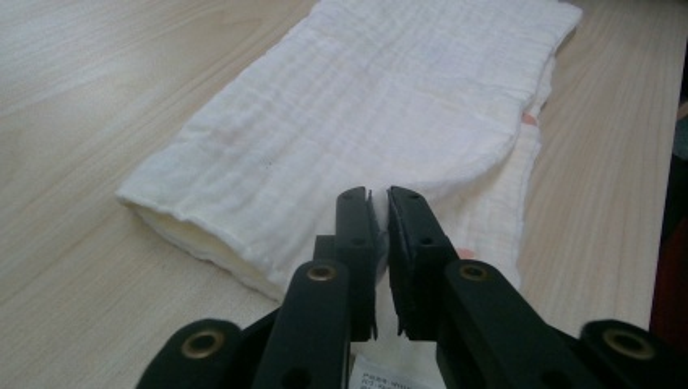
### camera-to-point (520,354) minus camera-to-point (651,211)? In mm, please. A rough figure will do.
-122

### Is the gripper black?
Yes, the gripper is black, with brass-coloured rings at its joints.

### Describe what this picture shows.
A black robotic gripper is pinching the edge of a folded white cloth lying on a wooden table.

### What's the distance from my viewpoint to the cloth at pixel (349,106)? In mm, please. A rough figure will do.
174

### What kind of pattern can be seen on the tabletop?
The tabletop has a light wood-grain pattern.

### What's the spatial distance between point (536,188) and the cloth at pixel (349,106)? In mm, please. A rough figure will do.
99

